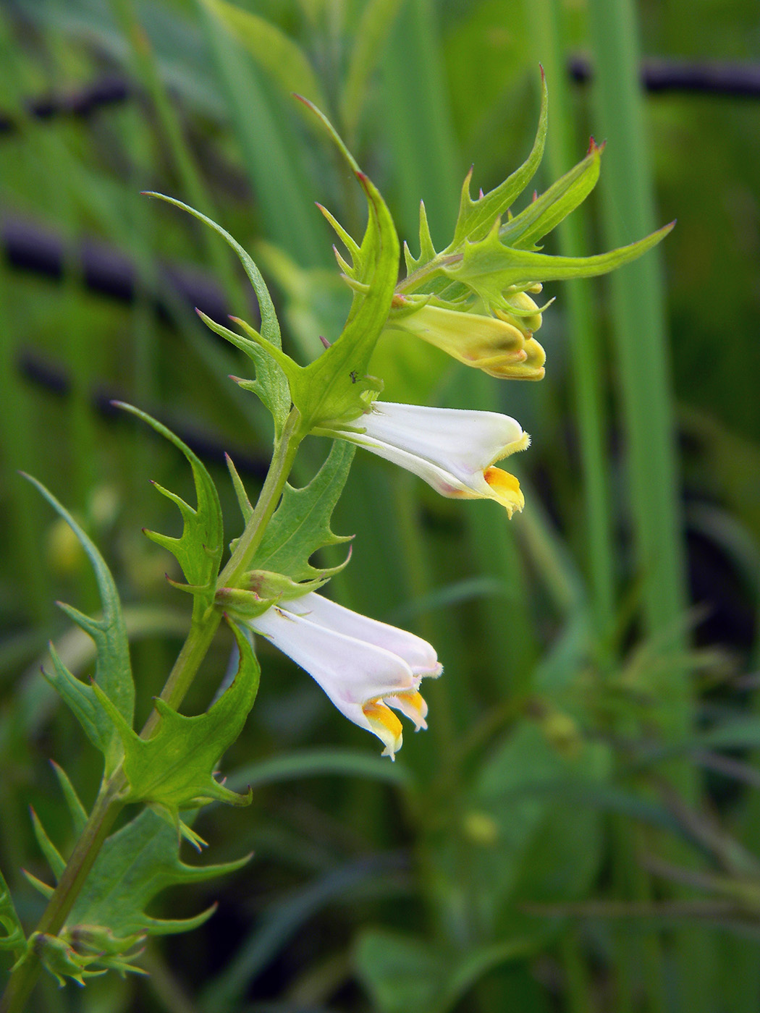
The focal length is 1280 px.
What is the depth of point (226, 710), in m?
0.09
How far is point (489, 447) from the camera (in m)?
0.09
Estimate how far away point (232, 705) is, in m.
0.09
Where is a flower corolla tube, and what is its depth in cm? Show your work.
Location: (444, 448)
Opposite edges: (322, 425), (519, 482)
Size in pixels = sqrt((519 - 322)^2 + (482 - 425)^2) = 205 px
True size ≈ 1.5 cm
Depth = focal length * true size / size in pixels = 1280 * 1.5 / 205 = 9.4 cm
